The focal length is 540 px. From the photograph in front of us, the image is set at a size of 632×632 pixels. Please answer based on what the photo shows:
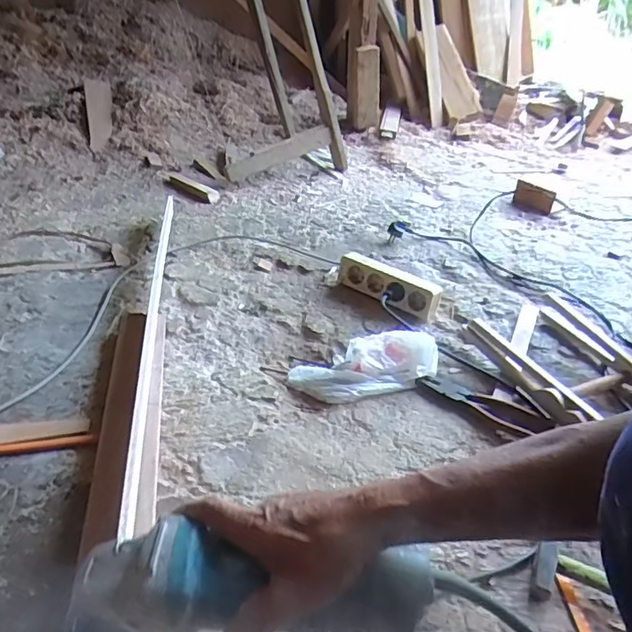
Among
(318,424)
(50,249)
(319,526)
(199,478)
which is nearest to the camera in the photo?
(319,526)

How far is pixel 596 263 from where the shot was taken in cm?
117.2

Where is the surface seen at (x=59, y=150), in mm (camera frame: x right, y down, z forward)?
(-692, -446, 1468)

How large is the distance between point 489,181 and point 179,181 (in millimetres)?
879

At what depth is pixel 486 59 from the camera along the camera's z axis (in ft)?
6.280

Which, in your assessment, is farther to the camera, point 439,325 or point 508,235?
point 508,235

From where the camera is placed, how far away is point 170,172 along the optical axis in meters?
1.443

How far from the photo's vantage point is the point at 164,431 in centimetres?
70.0

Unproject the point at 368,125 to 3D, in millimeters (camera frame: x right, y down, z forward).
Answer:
(168, -616, 1757)

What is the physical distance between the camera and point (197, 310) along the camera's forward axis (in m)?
0.933

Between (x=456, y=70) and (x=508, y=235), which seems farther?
(x=456, y=70)

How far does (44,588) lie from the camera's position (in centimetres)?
51.7

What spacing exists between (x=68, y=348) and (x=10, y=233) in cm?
44.3

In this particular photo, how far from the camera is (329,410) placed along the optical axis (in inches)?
29.86

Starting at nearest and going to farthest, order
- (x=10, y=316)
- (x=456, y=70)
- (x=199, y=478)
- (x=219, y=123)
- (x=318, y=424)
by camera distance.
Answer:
(x=199, y=478) → (x=318, y=424) → (x=10, y=316) → (x=219, y=123) → (x=456, y=70)

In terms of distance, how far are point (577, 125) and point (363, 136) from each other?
830 mm

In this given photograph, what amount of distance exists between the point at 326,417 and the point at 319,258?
1.474ft

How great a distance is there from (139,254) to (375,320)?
0.495 metres

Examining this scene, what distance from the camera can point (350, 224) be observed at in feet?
4.204

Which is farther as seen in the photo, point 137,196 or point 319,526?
point 137,196

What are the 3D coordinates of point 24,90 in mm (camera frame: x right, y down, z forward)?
(-843, -653, 1572)

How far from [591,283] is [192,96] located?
4.200ft

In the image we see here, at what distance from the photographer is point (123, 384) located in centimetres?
72.6
